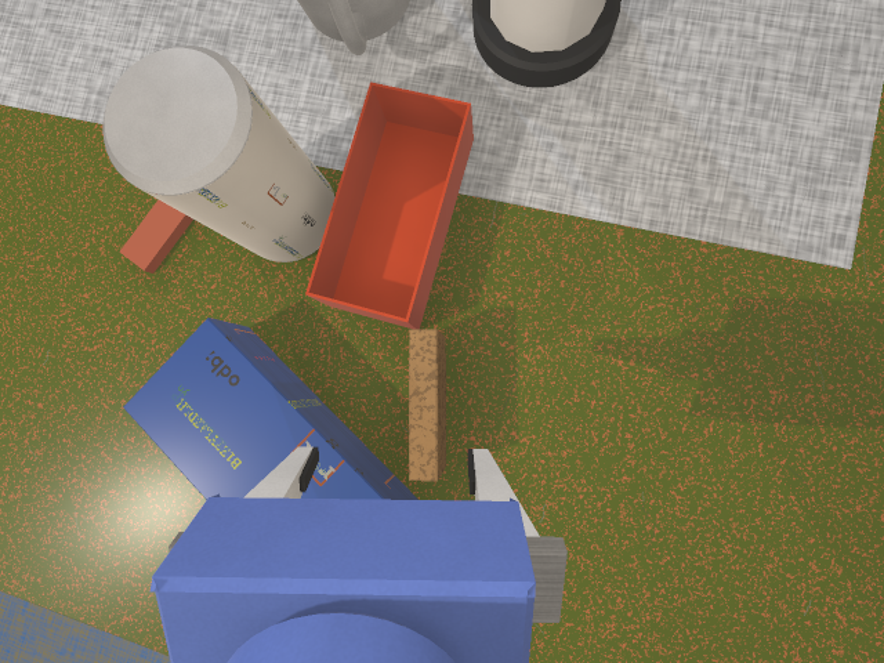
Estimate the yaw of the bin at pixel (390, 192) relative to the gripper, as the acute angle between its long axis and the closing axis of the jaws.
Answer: 75°
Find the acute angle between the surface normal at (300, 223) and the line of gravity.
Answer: 90°
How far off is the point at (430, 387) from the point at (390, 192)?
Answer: 0.136 m
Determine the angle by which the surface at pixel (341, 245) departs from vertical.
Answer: 1°
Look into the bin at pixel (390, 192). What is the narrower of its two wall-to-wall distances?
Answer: 0.056 m
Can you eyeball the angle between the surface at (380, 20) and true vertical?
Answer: 6°
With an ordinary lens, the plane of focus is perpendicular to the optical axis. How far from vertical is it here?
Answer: 82°
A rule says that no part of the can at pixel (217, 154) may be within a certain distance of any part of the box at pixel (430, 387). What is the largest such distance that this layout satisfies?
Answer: 0.087 m
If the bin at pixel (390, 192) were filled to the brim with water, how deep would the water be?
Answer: 0.040 m
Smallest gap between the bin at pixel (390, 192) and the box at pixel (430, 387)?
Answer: 0.005 m
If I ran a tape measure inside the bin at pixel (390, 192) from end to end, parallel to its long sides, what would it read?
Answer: 0.124 m
